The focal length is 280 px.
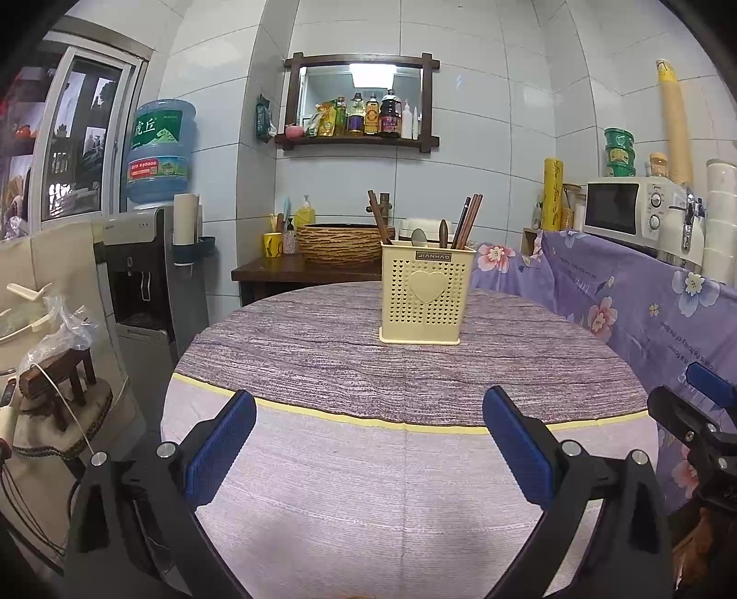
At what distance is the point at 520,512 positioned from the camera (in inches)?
6.20

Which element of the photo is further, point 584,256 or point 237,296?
point 237,296

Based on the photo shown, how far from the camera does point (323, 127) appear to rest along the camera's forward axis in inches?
42.90

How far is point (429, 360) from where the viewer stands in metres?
0.394

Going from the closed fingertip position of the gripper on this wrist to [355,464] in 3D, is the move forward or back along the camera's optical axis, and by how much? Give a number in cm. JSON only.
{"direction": "forward", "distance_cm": 9.0}

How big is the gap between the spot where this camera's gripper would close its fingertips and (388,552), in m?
0.131

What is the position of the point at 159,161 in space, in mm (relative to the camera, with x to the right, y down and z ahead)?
(-704, -496, 655)

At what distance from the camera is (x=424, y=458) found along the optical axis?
0.744ft

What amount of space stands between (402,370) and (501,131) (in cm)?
140.7

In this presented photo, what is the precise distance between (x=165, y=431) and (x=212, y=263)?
3.040ft

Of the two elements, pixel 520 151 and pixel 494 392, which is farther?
pixel 520 151

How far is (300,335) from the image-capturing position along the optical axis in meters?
0.455

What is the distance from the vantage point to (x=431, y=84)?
1.039 m

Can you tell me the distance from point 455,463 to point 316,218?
129.2 centimetres

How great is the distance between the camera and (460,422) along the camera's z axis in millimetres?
271

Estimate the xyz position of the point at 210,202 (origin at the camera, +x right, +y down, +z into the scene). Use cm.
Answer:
(-61.2, -41.1, 91.0)

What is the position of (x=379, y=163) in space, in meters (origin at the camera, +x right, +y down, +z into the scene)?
(0.051, -0.699, 1.223)

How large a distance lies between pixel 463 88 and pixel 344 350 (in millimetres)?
1449

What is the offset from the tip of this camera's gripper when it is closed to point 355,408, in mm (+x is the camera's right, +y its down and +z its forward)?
(-14, 73, 164)

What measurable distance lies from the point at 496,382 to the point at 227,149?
1.113 m

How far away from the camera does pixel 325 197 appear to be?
1285 mm

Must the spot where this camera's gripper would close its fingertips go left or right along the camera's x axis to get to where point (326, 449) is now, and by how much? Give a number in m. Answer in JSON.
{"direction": "left", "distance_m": 0.039}

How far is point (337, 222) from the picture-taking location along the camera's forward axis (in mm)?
1328

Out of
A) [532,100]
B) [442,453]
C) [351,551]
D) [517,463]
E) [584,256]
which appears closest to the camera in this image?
[517,463]

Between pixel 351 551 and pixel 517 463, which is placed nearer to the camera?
pixel 517 463

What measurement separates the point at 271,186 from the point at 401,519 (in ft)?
4.570

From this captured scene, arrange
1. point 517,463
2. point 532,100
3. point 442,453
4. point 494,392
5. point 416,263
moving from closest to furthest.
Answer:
point 517,463, point 494,392, point 442,453, point 416,263, point 532,100
